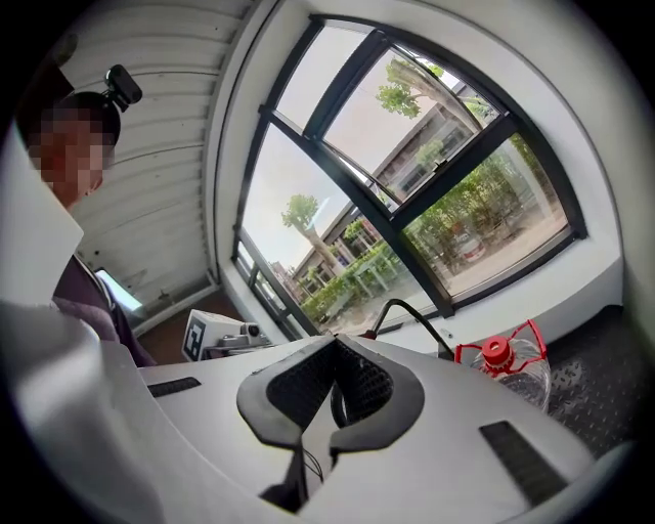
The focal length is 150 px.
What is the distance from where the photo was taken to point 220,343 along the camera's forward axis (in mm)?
158

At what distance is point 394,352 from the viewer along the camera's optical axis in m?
0.075

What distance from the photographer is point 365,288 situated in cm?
134.2

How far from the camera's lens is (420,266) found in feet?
2.621

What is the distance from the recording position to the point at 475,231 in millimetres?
676

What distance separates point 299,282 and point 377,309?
38.82 inches

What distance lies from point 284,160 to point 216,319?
147.2cm

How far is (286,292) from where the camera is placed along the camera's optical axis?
6.575 ft

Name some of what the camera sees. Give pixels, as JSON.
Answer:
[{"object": "jug", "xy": [508, 366]}, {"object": "cart deck", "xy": [606, 358]}]

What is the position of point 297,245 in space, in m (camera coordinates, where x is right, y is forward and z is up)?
(-0.390, 1.607, 0.171)

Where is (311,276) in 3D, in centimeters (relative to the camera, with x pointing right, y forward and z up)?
(-25.0, 170.4, -17.5)

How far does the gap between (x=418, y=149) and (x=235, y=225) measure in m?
2.425

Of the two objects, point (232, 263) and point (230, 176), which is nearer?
point (230, 176)

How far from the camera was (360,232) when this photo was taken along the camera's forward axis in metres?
1.140

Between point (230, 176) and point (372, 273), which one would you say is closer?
point (372, 273)

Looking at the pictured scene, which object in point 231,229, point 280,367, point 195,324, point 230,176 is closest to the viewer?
point 280,367

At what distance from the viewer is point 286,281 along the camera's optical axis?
2.031 metres

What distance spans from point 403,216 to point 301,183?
2.987 ft
